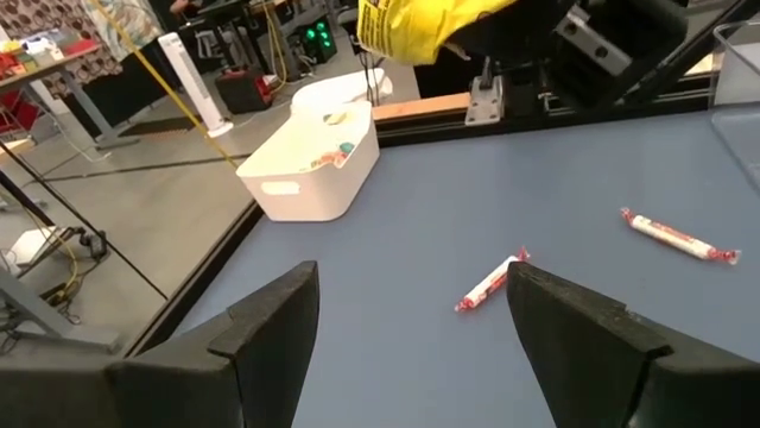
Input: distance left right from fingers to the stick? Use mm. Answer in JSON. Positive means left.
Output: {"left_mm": -83}
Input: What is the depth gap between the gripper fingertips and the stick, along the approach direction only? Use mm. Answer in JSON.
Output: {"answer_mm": 199}
